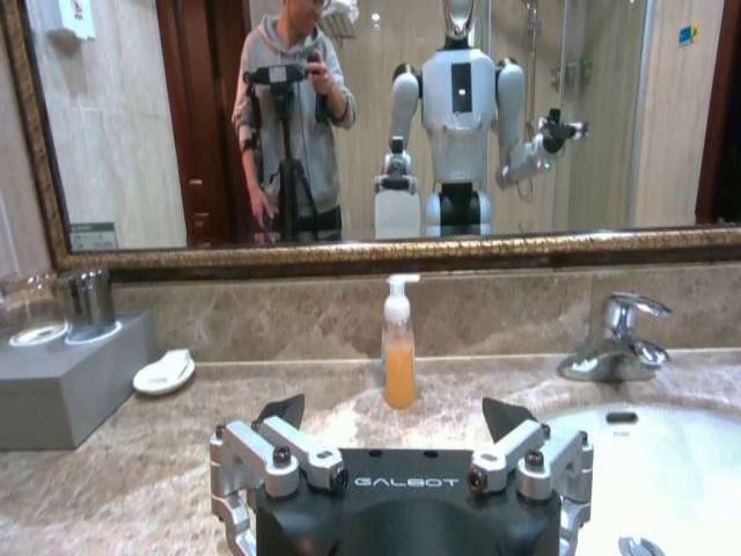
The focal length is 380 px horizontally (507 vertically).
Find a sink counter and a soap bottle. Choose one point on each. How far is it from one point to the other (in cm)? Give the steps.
Sink counter: pixel (139, 488), depth ≈ 48.3 cm
Soap bottle: pixel (400, 349), depth ≈ 58.5 cm
Difference in the image plane ≈ 36.6 cm
Depth difference = 58.5 - 48.3 = 10.2 cm
Total distance = sqrt(difference in the image plane^2 + depth difference^2) = sqrt(36.6^2 + 10.2^2) = 38.0 cm
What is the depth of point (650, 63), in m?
2.116
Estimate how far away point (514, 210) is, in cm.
287.4
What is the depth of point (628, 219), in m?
2.235
